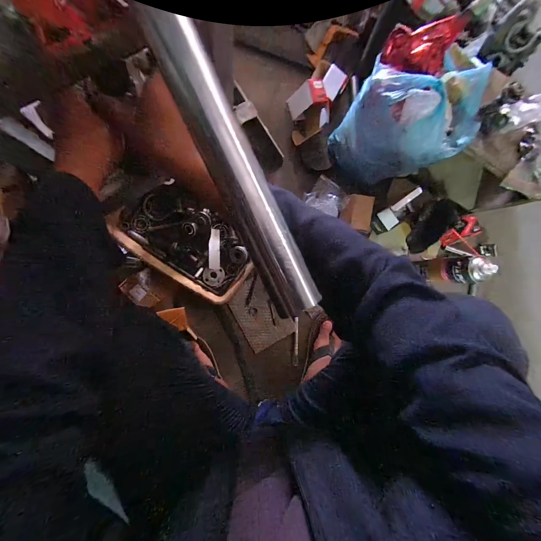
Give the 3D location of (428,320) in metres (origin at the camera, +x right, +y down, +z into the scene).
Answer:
(0.136, 0.043, 0.203)

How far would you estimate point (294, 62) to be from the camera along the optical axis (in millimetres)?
672

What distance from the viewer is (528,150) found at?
0.520 m

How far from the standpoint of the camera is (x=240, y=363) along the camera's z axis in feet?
2.099

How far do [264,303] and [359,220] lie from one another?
0.342 m

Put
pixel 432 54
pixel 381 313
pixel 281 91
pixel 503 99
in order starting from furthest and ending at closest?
pixel 281 91 > pixel 503 99 > pixel 432 54 > pixel 381 313

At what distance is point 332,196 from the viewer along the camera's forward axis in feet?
2.152

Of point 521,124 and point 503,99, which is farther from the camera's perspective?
point 521,124

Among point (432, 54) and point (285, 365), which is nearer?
point (432, 54)

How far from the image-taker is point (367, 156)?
0.528 meters

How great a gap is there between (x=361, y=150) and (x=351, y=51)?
413 millimetres

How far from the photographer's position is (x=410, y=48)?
1.380 feet

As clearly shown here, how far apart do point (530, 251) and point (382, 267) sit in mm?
1467

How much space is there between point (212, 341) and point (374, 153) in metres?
0.603

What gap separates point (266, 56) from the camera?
63.9 cm

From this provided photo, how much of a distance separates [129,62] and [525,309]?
144.4 centimetres

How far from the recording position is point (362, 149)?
0.533 m

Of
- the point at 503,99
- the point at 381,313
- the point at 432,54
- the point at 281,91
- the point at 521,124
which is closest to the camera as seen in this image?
the point at 381,313

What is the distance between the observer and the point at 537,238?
109.4 centimetres

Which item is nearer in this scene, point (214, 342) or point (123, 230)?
point (123, 230)

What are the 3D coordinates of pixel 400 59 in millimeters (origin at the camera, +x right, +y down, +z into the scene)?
(240, -387, 435)

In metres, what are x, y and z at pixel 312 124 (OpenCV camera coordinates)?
(0.114, -0.395, 0.641)

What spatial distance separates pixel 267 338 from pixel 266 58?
76.1 cm
